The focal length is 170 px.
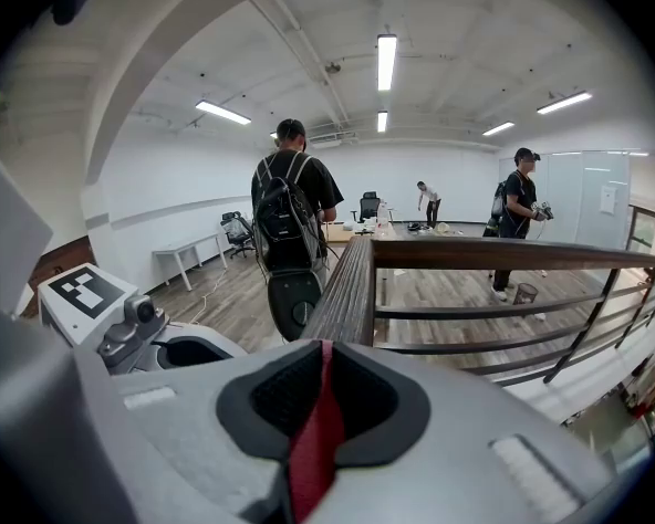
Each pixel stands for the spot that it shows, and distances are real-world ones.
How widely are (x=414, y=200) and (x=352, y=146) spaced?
2.553 metres

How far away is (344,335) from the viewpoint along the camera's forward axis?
0.432ft

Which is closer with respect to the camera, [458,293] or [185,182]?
[458,293]

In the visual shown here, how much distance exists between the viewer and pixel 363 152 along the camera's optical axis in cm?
460.0

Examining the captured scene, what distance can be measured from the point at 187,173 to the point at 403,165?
5.598 meters

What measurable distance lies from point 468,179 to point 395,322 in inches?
216.00

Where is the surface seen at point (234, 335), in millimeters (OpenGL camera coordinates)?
(-865, -683, -1368)

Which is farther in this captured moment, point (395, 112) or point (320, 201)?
point (395, 112)

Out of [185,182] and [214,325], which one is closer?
[214,325]

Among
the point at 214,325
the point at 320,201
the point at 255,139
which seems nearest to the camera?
the point at 320,201

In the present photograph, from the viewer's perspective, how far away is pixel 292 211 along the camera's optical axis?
2.469 feet

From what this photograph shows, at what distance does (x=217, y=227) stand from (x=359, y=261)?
434.0 centimetres

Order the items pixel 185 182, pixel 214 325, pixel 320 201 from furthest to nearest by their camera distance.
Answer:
pixel 185 182
pixel 214 325
pixel 320 201

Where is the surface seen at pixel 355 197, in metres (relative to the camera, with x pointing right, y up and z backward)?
(0.885, 2.031, -5.044)

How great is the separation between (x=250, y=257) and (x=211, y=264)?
0.878 m

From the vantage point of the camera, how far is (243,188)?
13.830ft

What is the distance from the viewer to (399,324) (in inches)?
53.12

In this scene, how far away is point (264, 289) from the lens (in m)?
2.166

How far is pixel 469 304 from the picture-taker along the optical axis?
1398mm

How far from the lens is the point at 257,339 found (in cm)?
132.0

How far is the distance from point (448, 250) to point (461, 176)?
590.8 cm

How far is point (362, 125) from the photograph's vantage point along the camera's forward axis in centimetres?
403.6

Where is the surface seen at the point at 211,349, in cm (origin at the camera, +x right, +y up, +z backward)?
(-10.6, -8.1, -12.6)
